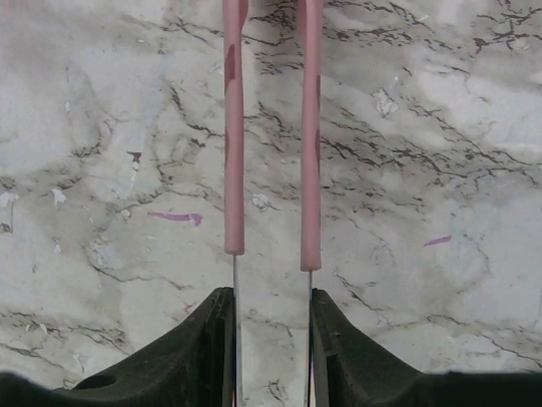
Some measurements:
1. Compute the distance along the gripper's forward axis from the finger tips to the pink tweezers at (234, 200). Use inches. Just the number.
0.4
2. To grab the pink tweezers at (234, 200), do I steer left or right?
left
